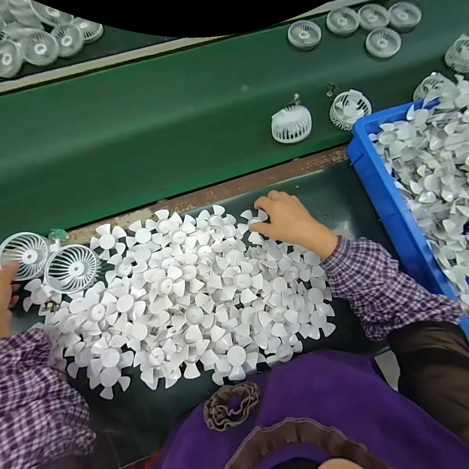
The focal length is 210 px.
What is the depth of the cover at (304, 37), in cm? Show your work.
Endpoints: (287, 35), (321, 35)
Real span: about 9.6 cm
Span in pixels = 321 - 287 = 34 px
Distance = focal length * real span / span in pixels = 210 * 9.6 / 34 = 59.3 cm
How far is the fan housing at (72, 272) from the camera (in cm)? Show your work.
Endpoints: (44, 268), (100, 268)
Real span: about 10.6 cm
Span in pixels = 100 - 44 = 56 px
Distance = focal length * real span / span in pixels = 210 * 10.6 / 56 = 39.8 cm
